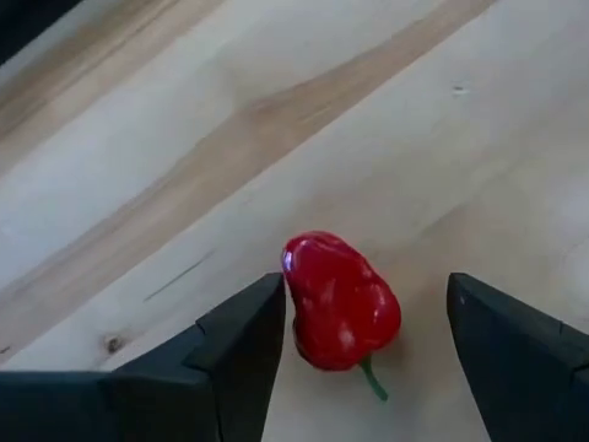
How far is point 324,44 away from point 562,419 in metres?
0.11

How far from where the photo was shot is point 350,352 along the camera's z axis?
0.307ft

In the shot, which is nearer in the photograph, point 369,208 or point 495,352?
point 495,352

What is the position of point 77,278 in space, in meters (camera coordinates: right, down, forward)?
(-0.067, 0.018, 0.130)

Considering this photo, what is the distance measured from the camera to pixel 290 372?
4.36 inches

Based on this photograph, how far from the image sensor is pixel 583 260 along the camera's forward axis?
0.314ft

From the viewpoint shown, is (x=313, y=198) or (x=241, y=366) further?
(x=313, y=198)

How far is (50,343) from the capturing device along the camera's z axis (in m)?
0.13

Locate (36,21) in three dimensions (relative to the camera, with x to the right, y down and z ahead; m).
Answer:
(-0.088, -0.069, 0.146)

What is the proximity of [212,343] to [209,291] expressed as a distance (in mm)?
53

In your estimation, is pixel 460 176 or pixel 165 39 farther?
pixel 165 39

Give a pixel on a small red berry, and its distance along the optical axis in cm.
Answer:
(341, 305), 9.4 cm

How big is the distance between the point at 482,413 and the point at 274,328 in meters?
0.05

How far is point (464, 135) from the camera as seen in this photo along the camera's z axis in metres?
0.11

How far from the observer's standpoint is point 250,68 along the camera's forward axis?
0.12 m

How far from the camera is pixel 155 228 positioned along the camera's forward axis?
0.413 ft

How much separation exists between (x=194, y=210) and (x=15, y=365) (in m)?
0.07

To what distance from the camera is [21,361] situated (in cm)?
13.1
